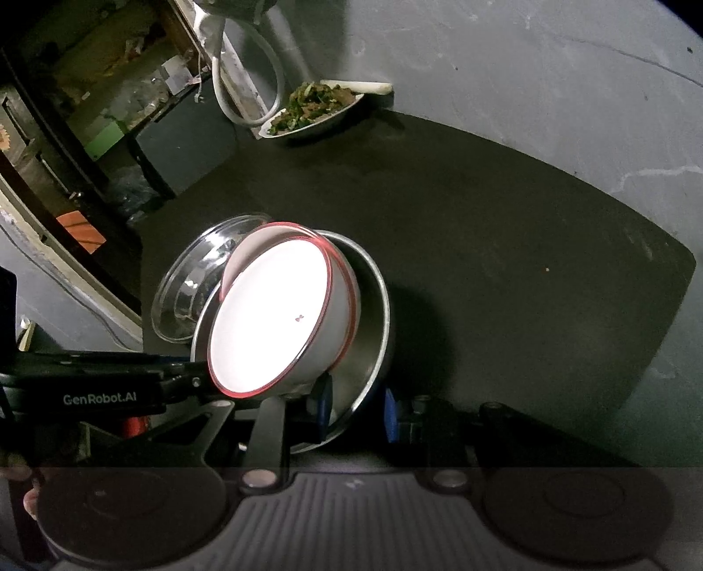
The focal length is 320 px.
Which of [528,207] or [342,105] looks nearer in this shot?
[528,207]

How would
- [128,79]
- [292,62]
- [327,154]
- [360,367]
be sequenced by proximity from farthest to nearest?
[128,79] → [292,62] → [327,154] → [360,367]

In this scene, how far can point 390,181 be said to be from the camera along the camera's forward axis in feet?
1.132

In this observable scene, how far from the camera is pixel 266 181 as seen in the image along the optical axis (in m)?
0.449

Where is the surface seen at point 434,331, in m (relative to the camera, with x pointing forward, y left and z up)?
(0.223, -0.055, -0.021)

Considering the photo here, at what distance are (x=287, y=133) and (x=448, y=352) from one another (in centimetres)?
42.5

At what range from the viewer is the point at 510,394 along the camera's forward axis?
17.8 cm

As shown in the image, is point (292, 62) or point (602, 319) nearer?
point (602, 319)

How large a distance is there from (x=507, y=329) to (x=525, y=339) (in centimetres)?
1.5

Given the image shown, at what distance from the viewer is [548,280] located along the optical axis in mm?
211

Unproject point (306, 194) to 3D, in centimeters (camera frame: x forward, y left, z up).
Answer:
(38.6, 6.0, 13.2)

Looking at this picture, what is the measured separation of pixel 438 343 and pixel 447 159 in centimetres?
23.3

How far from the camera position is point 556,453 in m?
0.058

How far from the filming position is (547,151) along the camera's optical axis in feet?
0.914

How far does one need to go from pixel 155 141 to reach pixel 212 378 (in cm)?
118.7

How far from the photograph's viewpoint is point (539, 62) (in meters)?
0.206

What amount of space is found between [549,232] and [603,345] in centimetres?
11.0

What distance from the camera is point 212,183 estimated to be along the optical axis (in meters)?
0.532

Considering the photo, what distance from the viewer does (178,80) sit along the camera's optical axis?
4.509ft

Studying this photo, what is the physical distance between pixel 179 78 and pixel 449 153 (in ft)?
6.253

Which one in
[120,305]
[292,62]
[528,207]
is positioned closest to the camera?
[528,207]

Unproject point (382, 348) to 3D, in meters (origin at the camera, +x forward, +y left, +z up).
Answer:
(0.134, -0.011, -0.020)

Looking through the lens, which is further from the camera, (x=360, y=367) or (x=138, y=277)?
(x=138, y=277)
